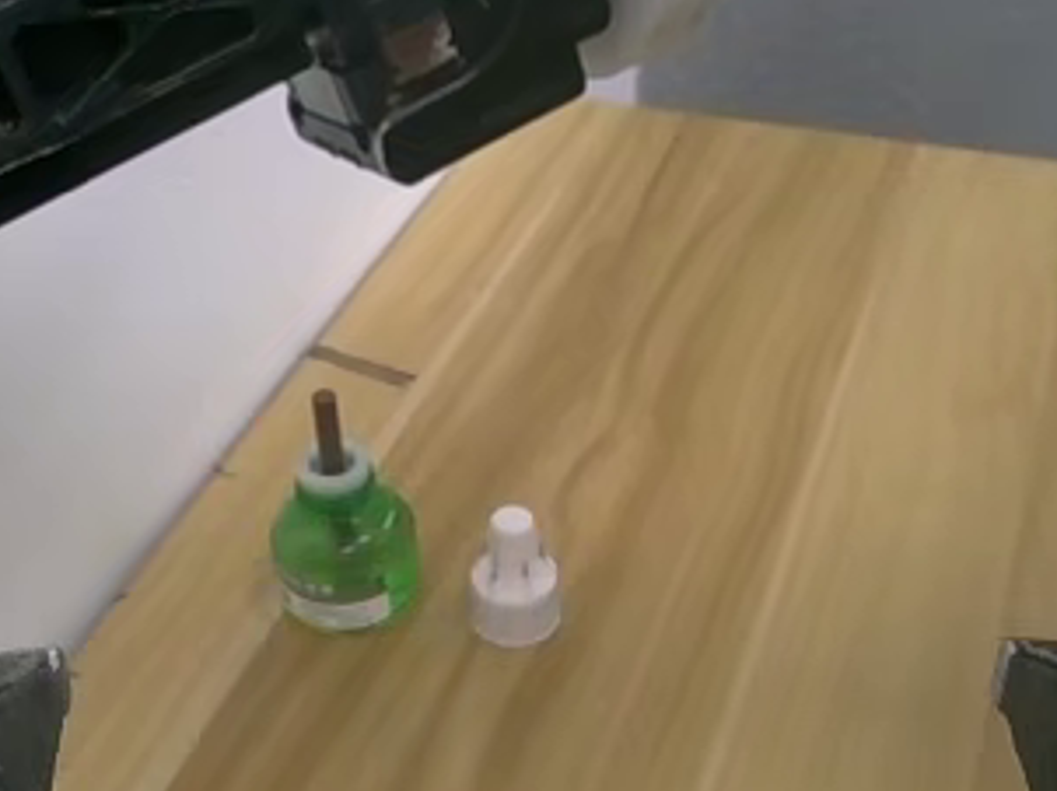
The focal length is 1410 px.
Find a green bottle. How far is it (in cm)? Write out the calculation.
Location: (341, 540)
Edges: (278, 519), (403, 503)
Apparent size = √((403 - 278)² + (519 - 503)²) = 126 px
True size ≈ 3.8 cm
Distance = focal length × true size / apparent size = 1410 × 3.8 / 126 = 42.5 cm
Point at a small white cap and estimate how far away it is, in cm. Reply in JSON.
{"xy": [512, 582], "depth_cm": 41.3}
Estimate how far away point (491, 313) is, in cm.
55.2
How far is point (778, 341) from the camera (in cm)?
52.2
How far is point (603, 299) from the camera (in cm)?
55.2
